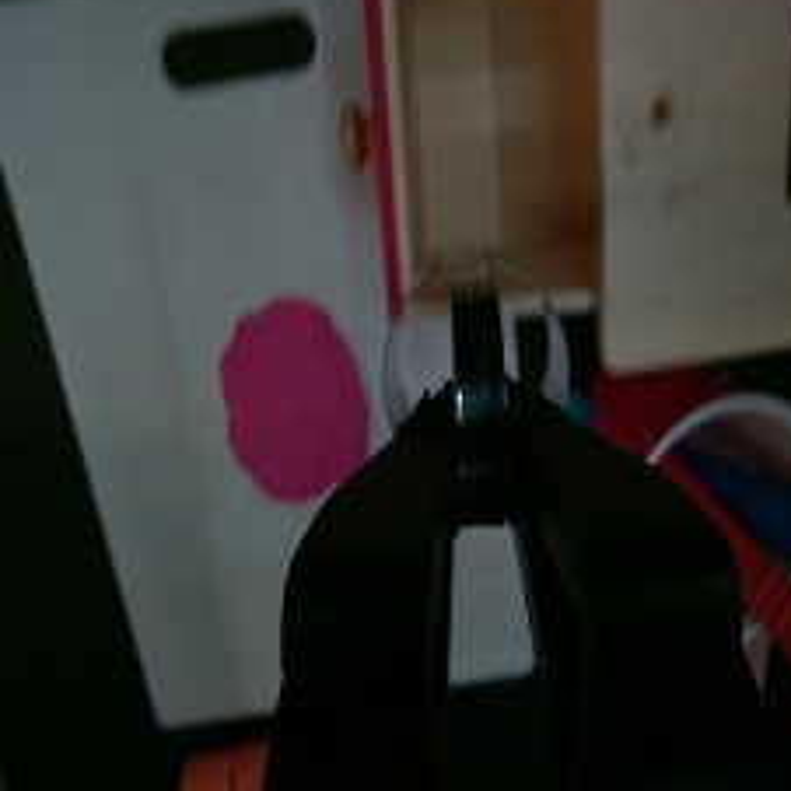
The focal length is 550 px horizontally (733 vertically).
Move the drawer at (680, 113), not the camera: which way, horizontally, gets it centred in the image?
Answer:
Left
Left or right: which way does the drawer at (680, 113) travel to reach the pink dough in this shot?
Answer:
Left
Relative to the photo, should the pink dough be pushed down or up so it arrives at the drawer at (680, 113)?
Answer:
Up
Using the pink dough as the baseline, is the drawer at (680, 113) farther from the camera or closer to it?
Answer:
Closer
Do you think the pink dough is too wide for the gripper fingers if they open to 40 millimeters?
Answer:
Yes
